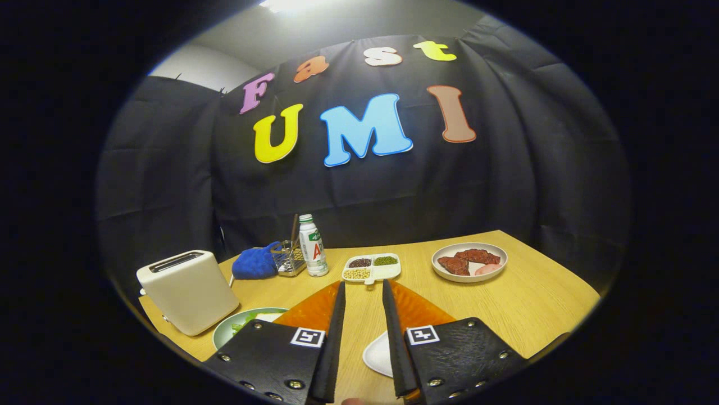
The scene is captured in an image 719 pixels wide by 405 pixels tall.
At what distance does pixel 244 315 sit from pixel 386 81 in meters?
1.006

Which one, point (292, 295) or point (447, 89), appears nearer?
point (292, 295)

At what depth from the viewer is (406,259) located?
52.6 cm

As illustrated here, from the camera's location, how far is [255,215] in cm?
80.8

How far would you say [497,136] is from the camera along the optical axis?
1.811 ft

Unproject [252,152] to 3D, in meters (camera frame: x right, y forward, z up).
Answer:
(-0.582, 0.774, 0.341)

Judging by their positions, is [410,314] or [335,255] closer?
[410,314]

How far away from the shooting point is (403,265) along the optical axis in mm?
488

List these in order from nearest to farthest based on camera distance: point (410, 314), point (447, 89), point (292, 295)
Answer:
1. point (410, 314)
2. point (292, 295)
3. point (447, 89)

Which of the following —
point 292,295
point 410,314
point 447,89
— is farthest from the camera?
point 447,89

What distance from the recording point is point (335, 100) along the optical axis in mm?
666

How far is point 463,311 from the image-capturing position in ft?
0.805

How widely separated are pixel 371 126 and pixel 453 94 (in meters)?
0.408

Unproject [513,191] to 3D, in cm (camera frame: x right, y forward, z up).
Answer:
(61.1, 57.9, 8.8)

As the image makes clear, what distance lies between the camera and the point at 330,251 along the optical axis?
69.6cm

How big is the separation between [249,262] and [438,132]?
0.845m

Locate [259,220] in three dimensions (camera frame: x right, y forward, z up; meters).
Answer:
(-0.525, 0.807, -0.061)

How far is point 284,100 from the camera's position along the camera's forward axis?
720 millimetres

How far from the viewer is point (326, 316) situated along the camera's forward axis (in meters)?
0.090

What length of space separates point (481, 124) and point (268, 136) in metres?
0.973

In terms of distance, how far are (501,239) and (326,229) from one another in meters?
0.678

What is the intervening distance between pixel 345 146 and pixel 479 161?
0.539m

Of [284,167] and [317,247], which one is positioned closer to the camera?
[317,247]
